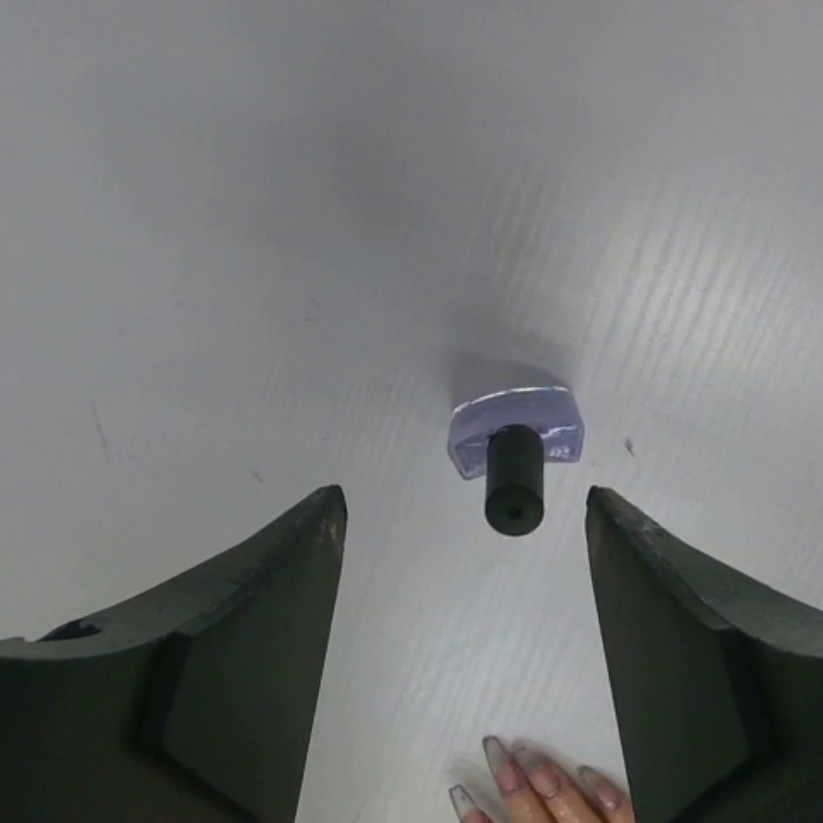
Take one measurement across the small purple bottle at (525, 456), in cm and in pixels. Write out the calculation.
Actual size ≈ 3.7 cm
Opposite edges: (468, 479), (583, 433)
Size in the image = √((583 − 468)² + (479 − 433)²) = 124 px
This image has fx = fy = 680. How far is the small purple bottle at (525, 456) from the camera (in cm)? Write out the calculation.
Depth = focal length × actual size / size in the image = 680 × 3.7 / 124 = 20.3 cm
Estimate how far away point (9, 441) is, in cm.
24.2
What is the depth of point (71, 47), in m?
0.191
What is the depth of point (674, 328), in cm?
21.3
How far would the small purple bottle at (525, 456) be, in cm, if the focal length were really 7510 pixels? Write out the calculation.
Depth = focal length × actual size / size in the image = 7510 × 3.7 / 124 = 224.1 cm
